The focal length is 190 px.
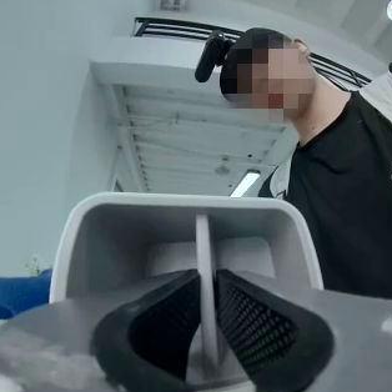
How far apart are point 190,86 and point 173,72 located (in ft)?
0.573

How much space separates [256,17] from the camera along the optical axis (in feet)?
7.251

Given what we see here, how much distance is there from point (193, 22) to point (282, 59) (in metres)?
2.235

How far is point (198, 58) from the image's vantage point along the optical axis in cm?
121.6

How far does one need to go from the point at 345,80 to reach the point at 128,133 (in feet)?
9.346

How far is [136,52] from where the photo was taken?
115.7 cm

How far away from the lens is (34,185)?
802 mm

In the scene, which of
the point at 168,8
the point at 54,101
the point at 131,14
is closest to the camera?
the point at 54,101

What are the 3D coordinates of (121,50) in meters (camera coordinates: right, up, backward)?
(-0.581, 1.091, -1.141)

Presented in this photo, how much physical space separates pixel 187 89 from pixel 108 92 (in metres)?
0.693

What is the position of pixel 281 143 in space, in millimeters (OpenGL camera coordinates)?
(1001, 594, -2025)

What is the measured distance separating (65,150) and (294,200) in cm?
126.9

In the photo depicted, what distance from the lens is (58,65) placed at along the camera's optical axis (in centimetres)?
75.5

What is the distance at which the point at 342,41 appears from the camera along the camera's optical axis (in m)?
2.248

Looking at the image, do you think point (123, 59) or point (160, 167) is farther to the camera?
point (160, 167)

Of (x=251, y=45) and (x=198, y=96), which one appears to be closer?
(x=251, y=45)

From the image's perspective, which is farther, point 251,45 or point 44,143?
point 44,143

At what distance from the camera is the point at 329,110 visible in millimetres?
268

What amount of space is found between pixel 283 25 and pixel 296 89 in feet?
11.608

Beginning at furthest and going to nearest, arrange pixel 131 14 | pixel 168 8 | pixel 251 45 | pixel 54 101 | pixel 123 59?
pixel 168 8, pixel 131 14, pixel 123 59, pixel 54 101, pixel 251 45

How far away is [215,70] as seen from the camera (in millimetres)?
1181

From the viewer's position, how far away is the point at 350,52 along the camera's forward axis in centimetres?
232.4

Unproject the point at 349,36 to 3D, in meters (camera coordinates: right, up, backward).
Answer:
(2.860, 2.900, -2.155)
